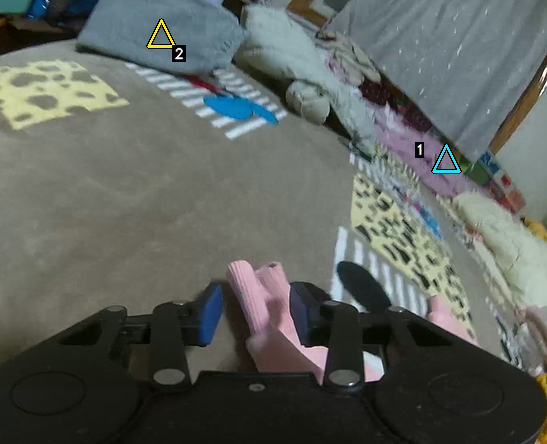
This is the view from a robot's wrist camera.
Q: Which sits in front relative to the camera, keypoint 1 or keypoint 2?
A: Keypoint 2.
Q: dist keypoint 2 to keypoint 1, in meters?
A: 1.487 metres.
